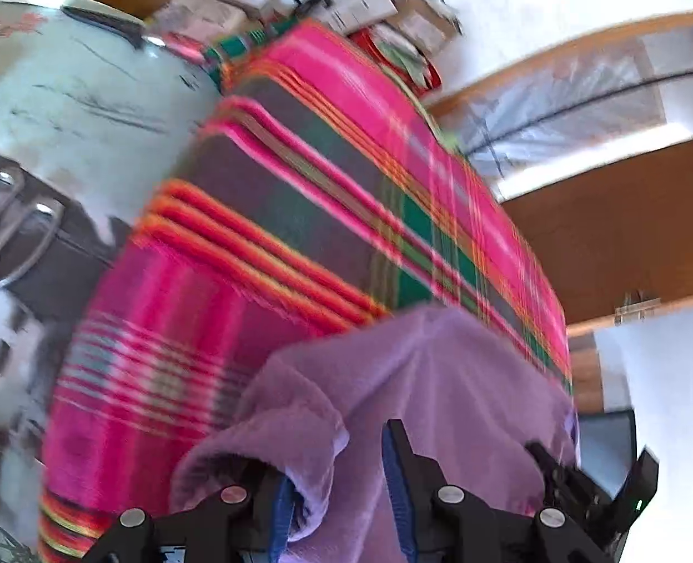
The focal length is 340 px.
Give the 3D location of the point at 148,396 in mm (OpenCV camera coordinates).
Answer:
(-69, 37, 100)

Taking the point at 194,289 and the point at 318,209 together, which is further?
the point at 318,209

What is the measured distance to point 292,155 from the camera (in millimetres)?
187

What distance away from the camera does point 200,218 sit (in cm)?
13.4

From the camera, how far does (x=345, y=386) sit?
5.74 inches

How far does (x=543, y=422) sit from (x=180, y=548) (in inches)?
16.14

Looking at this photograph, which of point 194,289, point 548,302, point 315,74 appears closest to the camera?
point 194,289

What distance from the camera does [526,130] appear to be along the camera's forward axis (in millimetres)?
1427

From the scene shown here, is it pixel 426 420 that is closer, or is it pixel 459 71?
pixel 426 420

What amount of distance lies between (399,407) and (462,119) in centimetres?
164.7

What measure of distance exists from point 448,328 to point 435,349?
0.086 feet

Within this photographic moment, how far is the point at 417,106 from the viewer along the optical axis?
0.355 metres

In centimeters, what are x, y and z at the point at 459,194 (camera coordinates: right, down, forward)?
(12.3, -10.0, 35.6)

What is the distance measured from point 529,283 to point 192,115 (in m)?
0.497

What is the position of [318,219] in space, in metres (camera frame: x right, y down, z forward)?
(-0.015, -0.034, 0.185)

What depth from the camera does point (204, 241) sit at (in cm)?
13.3

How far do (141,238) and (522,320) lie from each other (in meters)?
0.421

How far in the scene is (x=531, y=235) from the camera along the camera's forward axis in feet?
4.947

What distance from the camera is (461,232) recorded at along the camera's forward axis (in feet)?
1.062

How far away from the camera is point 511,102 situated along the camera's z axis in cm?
132.0

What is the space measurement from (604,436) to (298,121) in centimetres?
146.8

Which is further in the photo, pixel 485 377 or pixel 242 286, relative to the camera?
pixel 485 377

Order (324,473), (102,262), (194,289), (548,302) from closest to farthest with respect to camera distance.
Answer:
(324,473) → (194,289) → (102,262) → (548,302)
